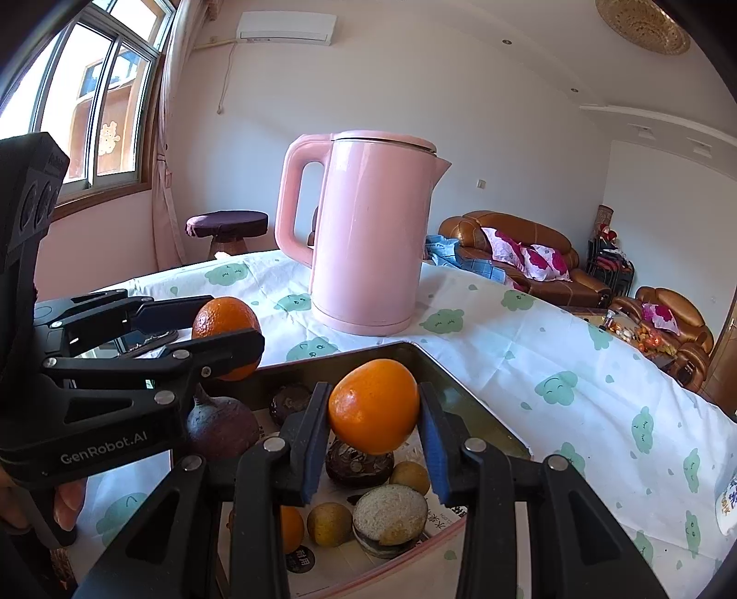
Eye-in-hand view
i need the depth for the small orange at 374,404
Answer in cm. Number only.
9.5

How wide should I open the fingers to get around the small orange at 374,404 (cm)? Number only.
3.6

distance the small orange at 374,404 and the pink kettle at 380,179
Answer in cm. Number only.
23.6

